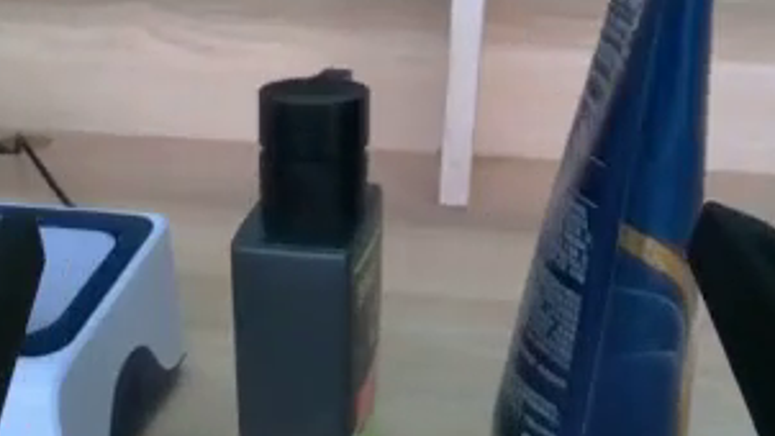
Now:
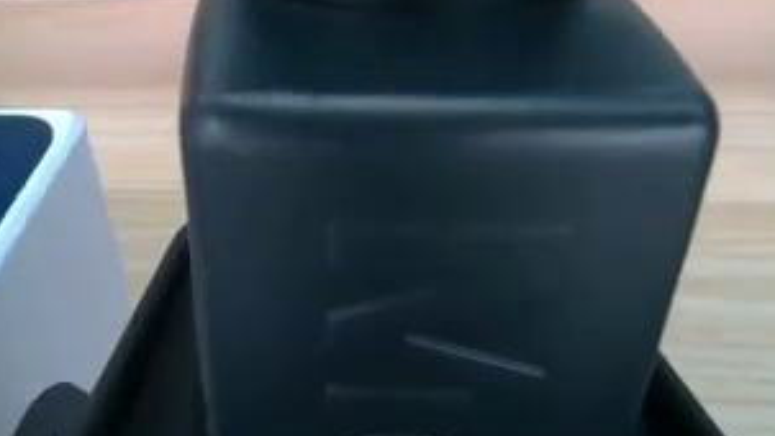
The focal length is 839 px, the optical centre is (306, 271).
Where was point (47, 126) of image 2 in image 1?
[150, 222]
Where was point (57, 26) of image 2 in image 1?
[128, 154]
